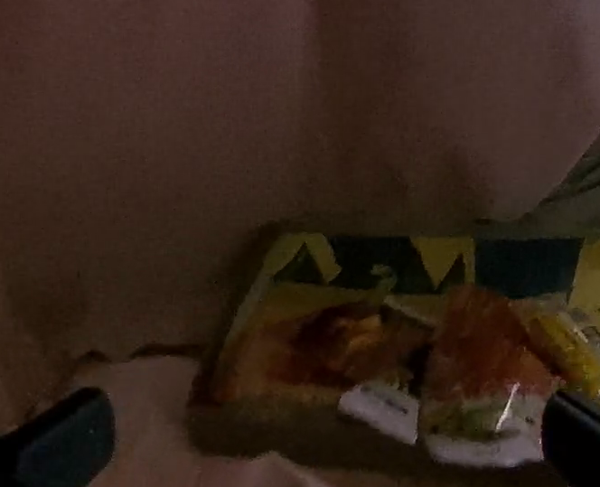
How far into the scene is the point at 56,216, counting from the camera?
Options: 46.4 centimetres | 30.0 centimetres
46.4 centimetres
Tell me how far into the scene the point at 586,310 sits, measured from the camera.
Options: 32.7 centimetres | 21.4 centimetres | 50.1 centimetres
50.1 centimetres
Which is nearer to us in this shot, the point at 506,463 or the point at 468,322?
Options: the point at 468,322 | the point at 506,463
the point at 506,463
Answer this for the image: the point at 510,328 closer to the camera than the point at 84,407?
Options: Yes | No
No
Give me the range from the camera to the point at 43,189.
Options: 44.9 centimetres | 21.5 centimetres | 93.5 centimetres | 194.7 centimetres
44.9 centimetres
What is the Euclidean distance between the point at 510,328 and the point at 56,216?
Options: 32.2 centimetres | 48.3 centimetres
32.2 centimetres
